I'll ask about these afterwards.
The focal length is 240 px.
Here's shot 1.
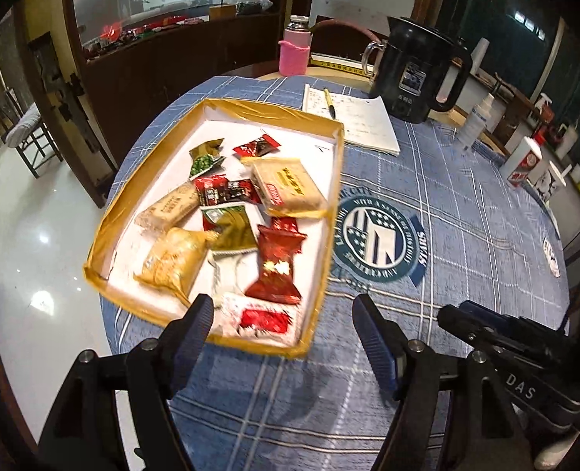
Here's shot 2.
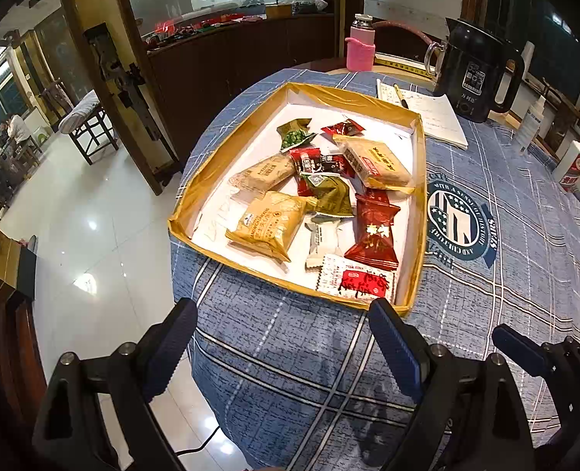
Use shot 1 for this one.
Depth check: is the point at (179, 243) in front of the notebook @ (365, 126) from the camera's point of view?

yes

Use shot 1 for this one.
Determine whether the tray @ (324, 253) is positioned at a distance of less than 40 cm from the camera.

yes

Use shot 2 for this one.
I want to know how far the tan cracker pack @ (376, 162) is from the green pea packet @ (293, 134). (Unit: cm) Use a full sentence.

The straight-line distance between the tan cracker pack @ (376, 162) and the green pea packet @ (293, 134) is 11.2 cm.

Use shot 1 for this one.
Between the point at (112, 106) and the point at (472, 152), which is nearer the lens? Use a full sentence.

Looking at the point at (472, 152) and the point at (112, 106), the camera sits closer to the point at (472, 152).

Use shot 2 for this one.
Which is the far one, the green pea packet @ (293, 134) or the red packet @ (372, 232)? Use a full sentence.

For the green pea packet @ (293, 134) versus the red packet @ (372, 232), the deeper object is the green pea packet.

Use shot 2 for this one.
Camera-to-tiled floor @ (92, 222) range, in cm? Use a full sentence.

The tiled floor @ (92, 222) sits 125.4 cm from the camera.

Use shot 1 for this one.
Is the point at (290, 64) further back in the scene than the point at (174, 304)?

yes

